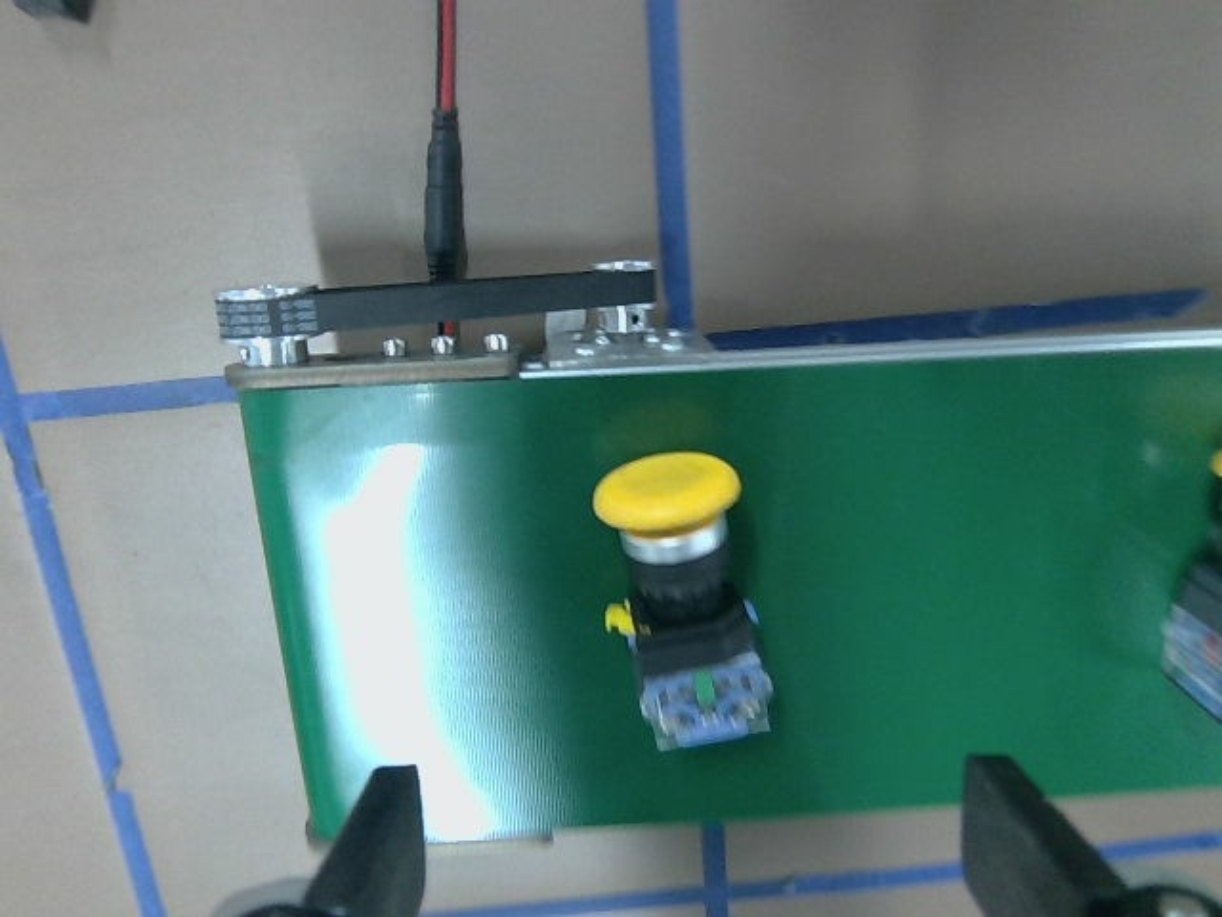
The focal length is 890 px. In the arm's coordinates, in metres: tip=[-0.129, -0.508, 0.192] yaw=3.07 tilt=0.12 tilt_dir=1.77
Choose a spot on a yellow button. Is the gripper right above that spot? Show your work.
Yellow button: pixel (659, 495)
Spot straight below the gripper: (650, 587)
Error right in the picture ~ 0.002 m
Error up in the picture ~ 0.028 m
Picture right, in the arm's axes = (cos(yaw), sin(yaw)) = (cos(3.07), sin(3.07)) = (-0.997, 0.072)
Picture up, in the arm's axes = (-sin(yaw), cos(yaw)) = (-0.072, -0.997)
Move = error right * picture right + error up * picture up = 0.002 * (-0.997, 0.072) + 0.028 * (-0.072, -0.997) = (-0.004, -0.028) m
Goal = tip + move = (-0.129, -0.508) + (-0.004, -0.028) = (-0.133, -0.536) m
Distance to move = sqrt((-0.004)**2 + (-0.028)**2) = 0.028 m
Lined up (within 0.02 m)? 0.028 >= 0.02, so no
